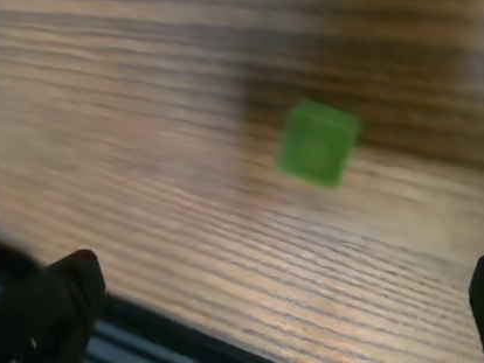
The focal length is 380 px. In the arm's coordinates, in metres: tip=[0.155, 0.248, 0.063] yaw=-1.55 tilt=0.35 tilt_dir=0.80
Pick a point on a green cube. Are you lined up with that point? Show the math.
Green cube: at (318, 145)
Spot straight below the gripper: (331, 182)
Error right in the picture: about -0.002 m
Error up in the picture: about 0.024 m
Picture right, in the arm's axes = (cos(yaw), sin(yaw)) = (cos(-1.55), sin(-1.55)) = (0.021, -1.000)
Picture up, in the arm's axes = (-sin(yaw), cos(yaw)) = (1.000, 0.021)
Move = error right * picture right + error up * picture up = -0.002 * (0.021, -1.000) + 0.024 * (1.000, 0.021) = (0.024, 0.003) m
Goal = tip + move = (0.155, 0.248) + (0.024, 0.003) = (0.179, 0.251) m
Length of the move = sqrt(0.024^2 + 0.003^2) = 0.024 m
Lined up (within 0.02 m)? 0.024 >= 0.02, so no
